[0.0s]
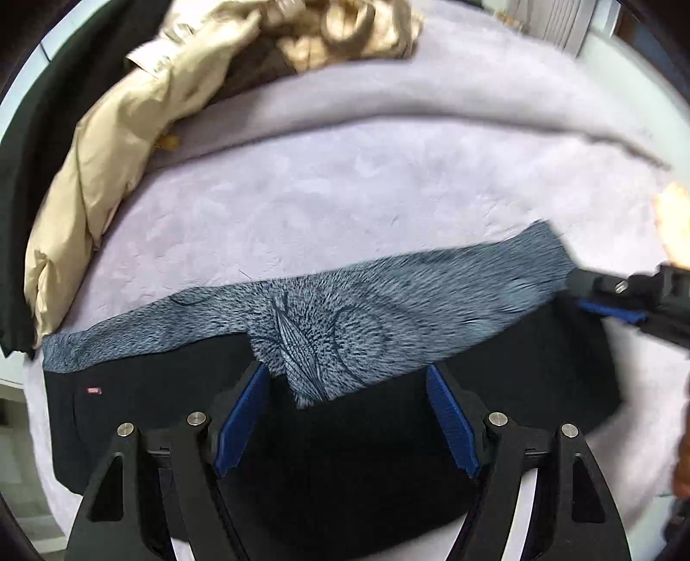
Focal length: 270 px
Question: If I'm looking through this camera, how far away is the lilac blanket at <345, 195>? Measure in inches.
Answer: 8.2 inches

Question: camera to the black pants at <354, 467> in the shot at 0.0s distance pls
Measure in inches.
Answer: 5.1 inches

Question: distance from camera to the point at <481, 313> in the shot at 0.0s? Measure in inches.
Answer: 6.3 inches

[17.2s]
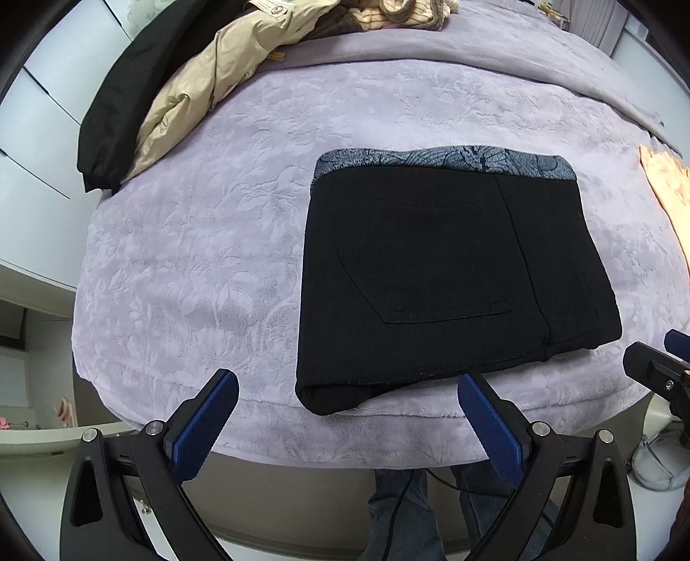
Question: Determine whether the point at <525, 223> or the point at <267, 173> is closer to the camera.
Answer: The point at <525, 223>

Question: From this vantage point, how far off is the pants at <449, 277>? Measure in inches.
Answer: 6.4 inches

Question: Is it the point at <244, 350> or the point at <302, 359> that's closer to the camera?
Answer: The point at <302, 359>

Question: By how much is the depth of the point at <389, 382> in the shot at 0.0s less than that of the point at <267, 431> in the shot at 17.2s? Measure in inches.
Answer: 2.0 inches

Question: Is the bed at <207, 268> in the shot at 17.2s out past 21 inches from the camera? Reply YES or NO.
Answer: NO

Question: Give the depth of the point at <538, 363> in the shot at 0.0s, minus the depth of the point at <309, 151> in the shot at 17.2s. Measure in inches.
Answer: -5.2 inches

